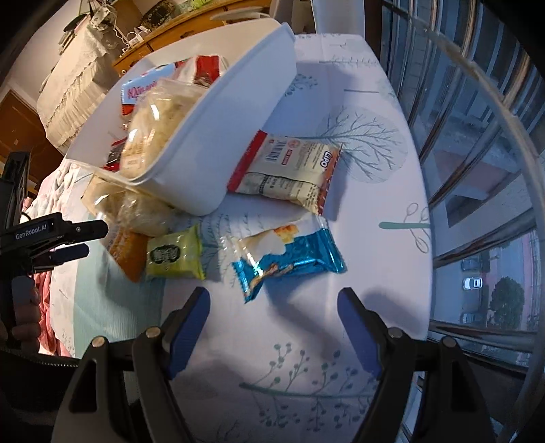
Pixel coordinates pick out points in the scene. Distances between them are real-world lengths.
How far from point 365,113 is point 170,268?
240mm

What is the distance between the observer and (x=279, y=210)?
168mm

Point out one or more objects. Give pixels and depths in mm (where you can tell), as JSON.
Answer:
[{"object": "white bin", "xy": [221, 136], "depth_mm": 137}, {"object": "blue packet", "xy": [290, 256], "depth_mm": 133}, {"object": "green packet", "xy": [175, 254], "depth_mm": 161}, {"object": "railed window", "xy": [477, 170]}, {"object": "wooden desk", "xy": [191, 24]}, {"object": "red-edged white pack", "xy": [290, 170], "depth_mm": 159}]

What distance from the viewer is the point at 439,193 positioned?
27.9 centimetres

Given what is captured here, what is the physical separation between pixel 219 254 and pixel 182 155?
0.088 meters

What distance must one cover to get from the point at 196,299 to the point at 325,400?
123mm

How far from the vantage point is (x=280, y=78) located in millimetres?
177

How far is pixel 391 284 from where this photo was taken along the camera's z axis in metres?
0.132

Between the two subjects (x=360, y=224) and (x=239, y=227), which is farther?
(x=239, y=227)

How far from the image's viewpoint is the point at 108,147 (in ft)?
0.863

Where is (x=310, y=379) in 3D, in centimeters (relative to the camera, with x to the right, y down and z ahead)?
(2.7, 10.7, 12.6)

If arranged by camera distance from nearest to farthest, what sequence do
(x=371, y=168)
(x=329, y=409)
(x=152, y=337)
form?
(x=152, y=337) < (x=329, y=409) < (x=371, y=168)

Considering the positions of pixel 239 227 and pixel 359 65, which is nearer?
pixel 239 227

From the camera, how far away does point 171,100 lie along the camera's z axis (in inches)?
4.02

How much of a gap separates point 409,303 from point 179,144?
18.6 cm

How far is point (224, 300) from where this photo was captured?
0.517 ft

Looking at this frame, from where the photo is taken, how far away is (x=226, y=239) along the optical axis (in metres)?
0.171

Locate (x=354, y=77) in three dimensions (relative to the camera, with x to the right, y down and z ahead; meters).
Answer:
(0.103, -0.200, 0.195)
